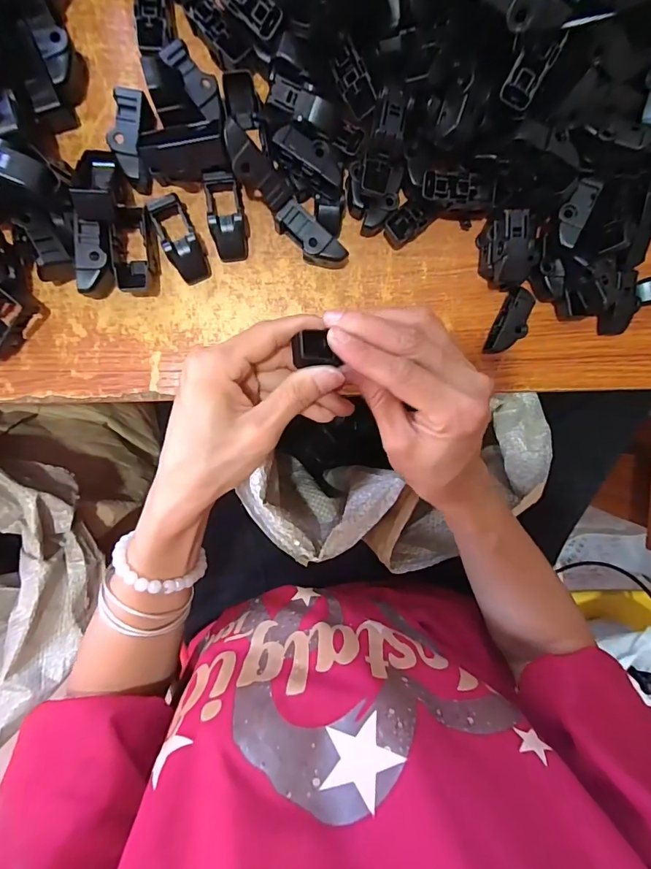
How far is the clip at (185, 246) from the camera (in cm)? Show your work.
Endpoints: (159, 197), (199, 282)
True size ≈ 6.0 cm
Size in the image = √((199 − 159)² + (282 − 197)²) = 94 px
Focal length ≈ 420 px
Depth = focal length × true size / size in the image = 420 × 6.0 / 94 = 26.8 cm
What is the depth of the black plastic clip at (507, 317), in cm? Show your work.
Endpoints: (525, 288), (493, 354)
True size ≈ 5.2 cm
Size in the image = √((525 − 493)² + (354 − 288)²) = 73 px
Depth = focal length × true size / size in the image = 420 × 5.2 / 73 = 29.9 cm
